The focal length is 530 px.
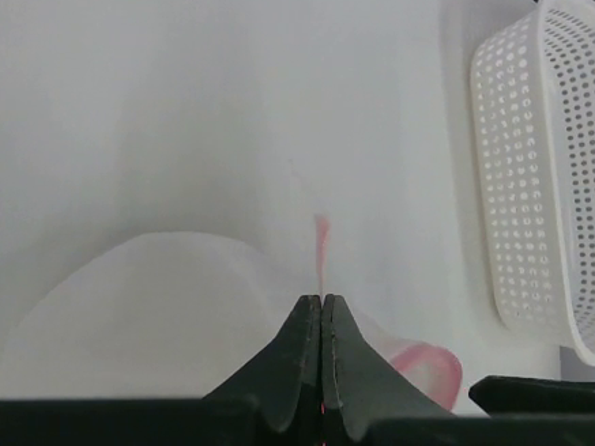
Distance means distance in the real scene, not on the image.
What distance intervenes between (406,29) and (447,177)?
0.446 feet

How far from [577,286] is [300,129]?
0.439m

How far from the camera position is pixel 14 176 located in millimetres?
253

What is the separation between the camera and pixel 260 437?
0.130 ft

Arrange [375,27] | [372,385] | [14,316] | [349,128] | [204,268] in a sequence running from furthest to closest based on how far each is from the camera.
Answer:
[375,27] > [349,128] > [204,268] > [14,316] > [372,385]

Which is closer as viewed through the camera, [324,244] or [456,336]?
[324,244]

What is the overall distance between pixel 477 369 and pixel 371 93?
275 millimetres

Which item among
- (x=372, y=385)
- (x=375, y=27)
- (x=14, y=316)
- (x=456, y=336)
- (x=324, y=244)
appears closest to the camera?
(x=372, y=385)

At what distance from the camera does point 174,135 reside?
0.310 metres

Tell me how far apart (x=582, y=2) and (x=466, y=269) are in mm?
296

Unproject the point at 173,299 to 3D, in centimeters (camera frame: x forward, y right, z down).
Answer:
(31.6, -7.3, 4.6)

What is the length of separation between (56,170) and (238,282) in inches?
5.12

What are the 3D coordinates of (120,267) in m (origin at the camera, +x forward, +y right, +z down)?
(0.291, -0.096, 0.024)

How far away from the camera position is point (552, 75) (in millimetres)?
630

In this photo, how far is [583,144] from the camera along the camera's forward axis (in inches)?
24.72

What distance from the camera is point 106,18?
11.42 inches

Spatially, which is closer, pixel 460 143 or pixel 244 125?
pixel 244 125

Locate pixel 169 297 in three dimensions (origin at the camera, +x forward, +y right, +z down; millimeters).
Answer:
(315, -75, 44)

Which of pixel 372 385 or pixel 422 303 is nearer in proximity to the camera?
pixel 372 385

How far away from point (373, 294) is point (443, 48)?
25.1 centimetres

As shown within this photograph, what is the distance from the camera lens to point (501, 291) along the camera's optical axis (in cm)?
50.3

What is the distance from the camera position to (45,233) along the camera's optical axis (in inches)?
10.22

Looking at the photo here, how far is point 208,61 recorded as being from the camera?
329 millimetres
